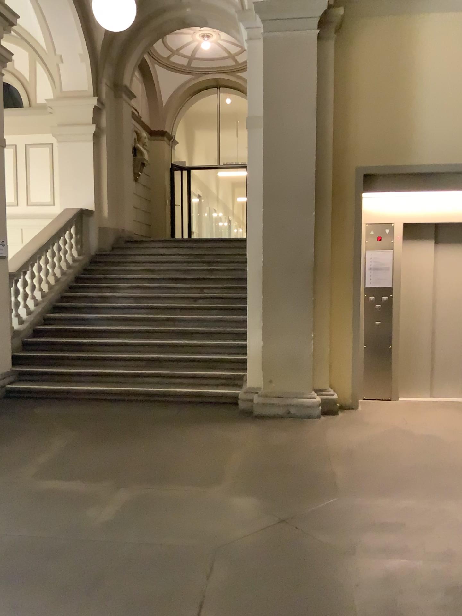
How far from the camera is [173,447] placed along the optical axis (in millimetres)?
4445

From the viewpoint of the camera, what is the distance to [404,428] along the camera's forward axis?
493 centimetres

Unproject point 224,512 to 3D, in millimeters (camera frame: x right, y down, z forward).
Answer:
(-40, 1350, 3279)

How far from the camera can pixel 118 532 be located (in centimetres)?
305

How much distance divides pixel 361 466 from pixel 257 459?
0.82 meters

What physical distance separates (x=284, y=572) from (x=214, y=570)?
0.36 meters

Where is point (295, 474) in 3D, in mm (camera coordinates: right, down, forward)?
(499, 1307, 3883)

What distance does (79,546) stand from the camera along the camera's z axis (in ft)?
9.48

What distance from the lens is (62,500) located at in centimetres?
344

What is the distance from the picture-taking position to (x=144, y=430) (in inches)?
192

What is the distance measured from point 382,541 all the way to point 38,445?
2958mm

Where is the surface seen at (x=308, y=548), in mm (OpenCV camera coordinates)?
(434, 1376, 2855)

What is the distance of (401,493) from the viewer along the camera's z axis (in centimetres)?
354

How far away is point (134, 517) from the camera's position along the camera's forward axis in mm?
3221

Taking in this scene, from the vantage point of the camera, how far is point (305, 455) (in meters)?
4.27
